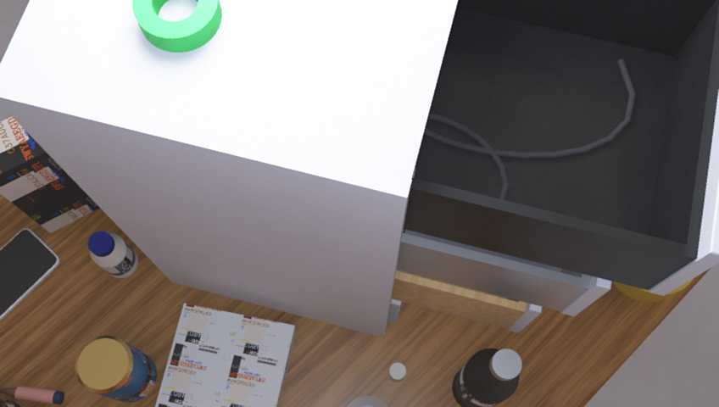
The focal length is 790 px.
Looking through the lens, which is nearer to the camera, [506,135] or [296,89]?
[296,89]

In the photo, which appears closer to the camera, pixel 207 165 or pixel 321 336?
pixel 207 165

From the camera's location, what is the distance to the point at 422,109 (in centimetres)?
53.5

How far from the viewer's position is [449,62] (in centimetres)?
69.4

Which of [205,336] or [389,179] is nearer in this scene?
[389,179]

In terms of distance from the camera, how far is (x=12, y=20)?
1975mm

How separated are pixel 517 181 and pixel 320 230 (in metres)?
0.169

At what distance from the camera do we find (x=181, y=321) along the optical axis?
1.009m

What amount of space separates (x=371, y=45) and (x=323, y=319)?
1.764ft

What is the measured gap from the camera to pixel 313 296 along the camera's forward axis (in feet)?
2.943

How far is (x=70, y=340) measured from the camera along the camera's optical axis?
1.032m

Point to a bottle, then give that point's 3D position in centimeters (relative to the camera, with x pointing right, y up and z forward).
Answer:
(113, 253), at (-30.8, -6.3, 98.8)

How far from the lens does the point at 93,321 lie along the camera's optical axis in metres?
1.039

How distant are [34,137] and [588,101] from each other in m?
0.455

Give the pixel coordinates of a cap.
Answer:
(397,372)

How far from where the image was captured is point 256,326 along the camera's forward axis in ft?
3.306

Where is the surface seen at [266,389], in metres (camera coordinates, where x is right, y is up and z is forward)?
(-0.115, -0.231, 0.981)

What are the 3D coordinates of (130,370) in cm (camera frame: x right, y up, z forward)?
(-26.2, -19.0, 90.1)

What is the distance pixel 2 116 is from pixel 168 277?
3.582ft
